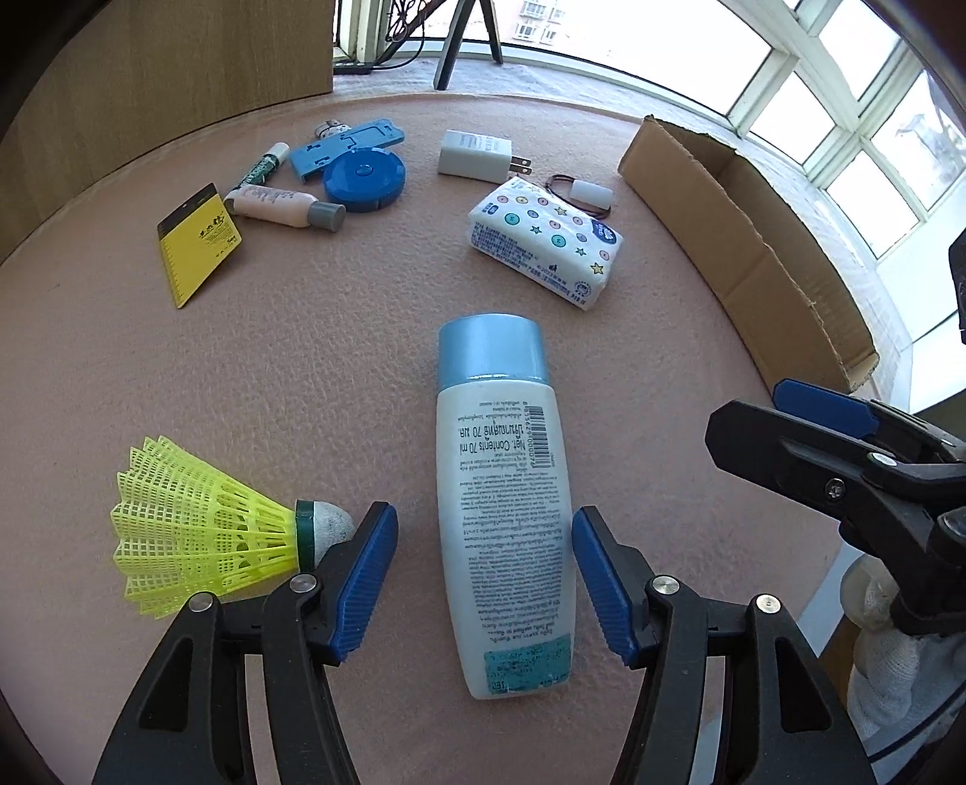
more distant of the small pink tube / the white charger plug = The white charger plug.
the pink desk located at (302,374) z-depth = 14.5 cm.
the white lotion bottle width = 4.4 cm.
